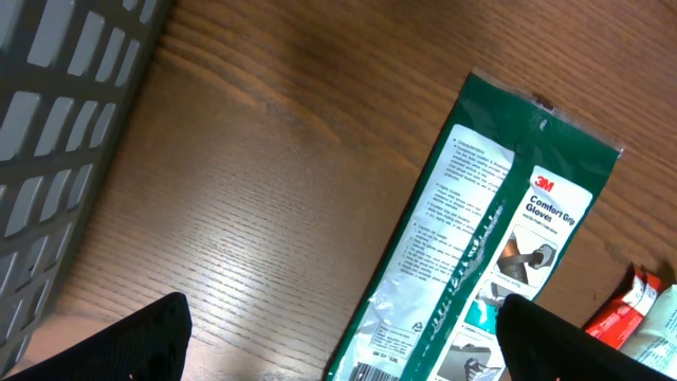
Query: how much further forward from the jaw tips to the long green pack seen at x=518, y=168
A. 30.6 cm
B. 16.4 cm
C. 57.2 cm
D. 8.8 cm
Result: B
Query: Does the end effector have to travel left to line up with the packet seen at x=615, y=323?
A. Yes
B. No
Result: B
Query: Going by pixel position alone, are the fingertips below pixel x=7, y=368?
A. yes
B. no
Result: B
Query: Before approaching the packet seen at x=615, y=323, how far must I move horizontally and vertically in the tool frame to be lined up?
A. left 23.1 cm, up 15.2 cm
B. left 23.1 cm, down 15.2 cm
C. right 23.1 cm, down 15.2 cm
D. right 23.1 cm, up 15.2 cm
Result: C
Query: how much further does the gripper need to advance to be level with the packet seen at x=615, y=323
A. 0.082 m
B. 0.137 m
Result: B
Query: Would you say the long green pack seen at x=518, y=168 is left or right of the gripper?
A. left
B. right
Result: B
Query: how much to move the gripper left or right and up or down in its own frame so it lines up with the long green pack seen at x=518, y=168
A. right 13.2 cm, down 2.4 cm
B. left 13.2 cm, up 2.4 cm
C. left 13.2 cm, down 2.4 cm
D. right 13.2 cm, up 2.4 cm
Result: A
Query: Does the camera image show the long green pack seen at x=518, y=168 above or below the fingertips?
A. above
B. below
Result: A
